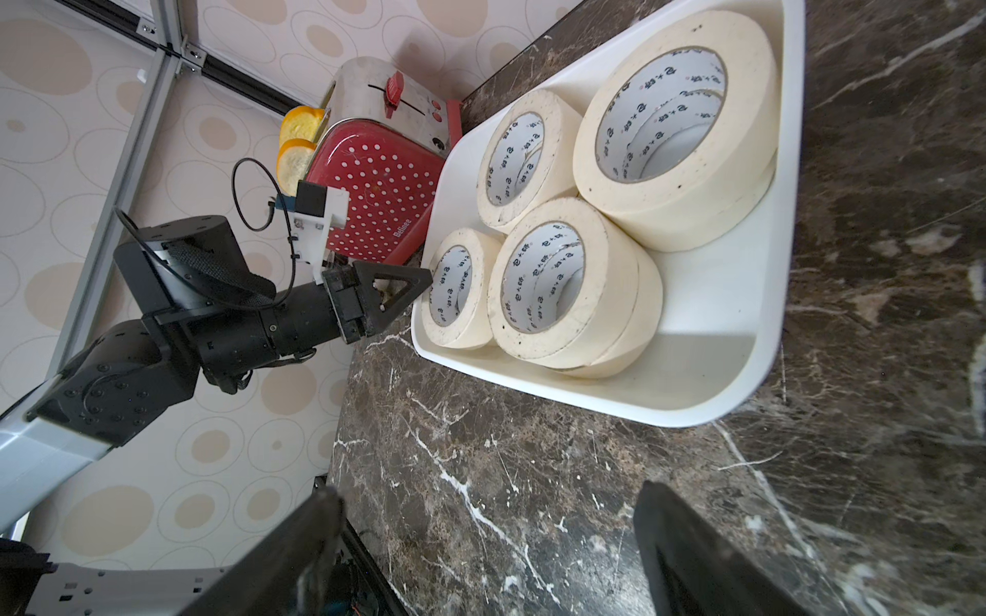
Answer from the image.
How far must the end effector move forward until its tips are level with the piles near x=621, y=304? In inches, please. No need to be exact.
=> It's 5 in.
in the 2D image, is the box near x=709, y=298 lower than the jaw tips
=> No.
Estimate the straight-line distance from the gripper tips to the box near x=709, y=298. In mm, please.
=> Roughly 211 mm.
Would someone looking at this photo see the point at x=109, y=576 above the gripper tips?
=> No.
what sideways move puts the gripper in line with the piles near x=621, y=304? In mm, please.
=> It's 81 mm to the right.
